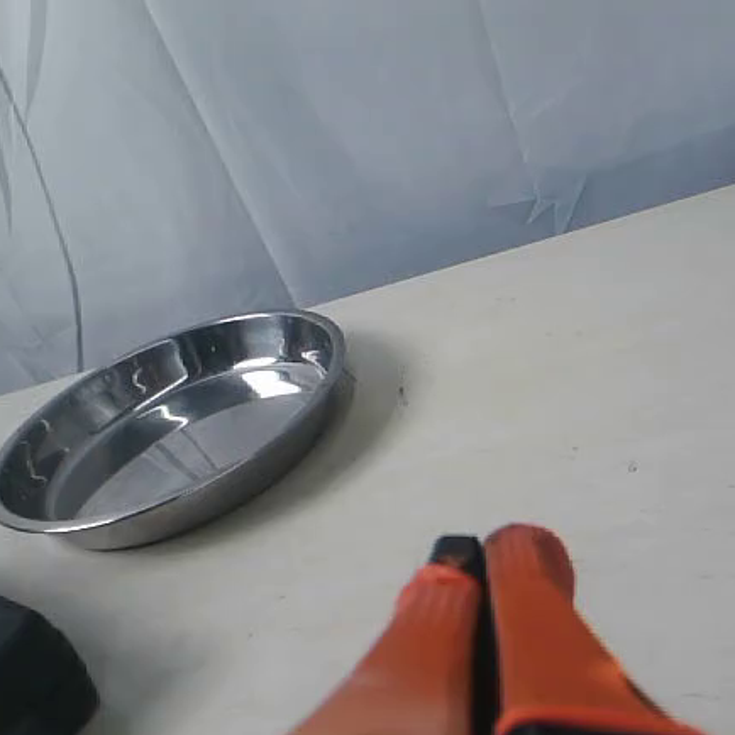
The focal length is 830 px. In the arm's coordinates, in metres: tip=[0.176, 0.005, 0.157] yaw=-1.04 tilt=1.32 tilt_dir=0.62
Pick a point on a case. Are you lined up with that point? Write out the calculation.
Case: pixel (2, 695)
Spot straight below the gripper: below the picture
Gap right in the picture ≈ -0.249 m
Gap up in the picture ≈ 0.124 m
Picture right, in the arm's axes = (cos(yaw), sin(yaw)) = (cos(-1.04), sin(-1.04)) = (0.506, -0.862)
Picture up, in the arm's axes = (-sin(yaw), cos(yaw)) = (0.862, 0.506)
Move = gap right × picture right + gap up × picture up = -0.249 × (0.506, -0.862) + 0.124 × (0.862, 0.506) = (-0.019, 0.277) m
Target = tip + move = (0.176, 0.005) + (-0.019, 0.277) = (0.157, 0.282) m
Distance to move = √((-0.019)² + 0.277²) = 0.278 m
Lined up (within 0.02 m)? 0.278 ≥ 0.02, so no
